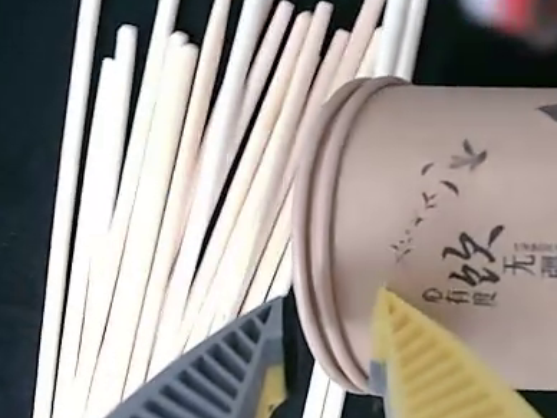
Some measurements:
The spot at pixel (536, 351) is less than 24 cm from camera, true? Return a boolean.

True

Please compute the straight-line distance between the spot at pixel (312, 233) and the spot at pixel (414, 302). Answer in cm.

2.5

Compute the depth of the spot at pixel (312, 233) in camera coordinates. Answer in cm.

13.3

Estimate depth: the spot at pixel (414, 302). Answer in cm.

13.0

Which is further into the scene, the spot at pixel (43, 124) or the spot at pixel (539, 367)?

spot at pixel (43, 124)

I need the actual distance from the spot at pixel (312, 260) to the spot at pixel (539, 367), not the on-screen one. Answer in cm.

5.1

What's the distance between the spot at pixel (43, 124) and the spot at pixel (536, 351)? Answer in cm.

16.5

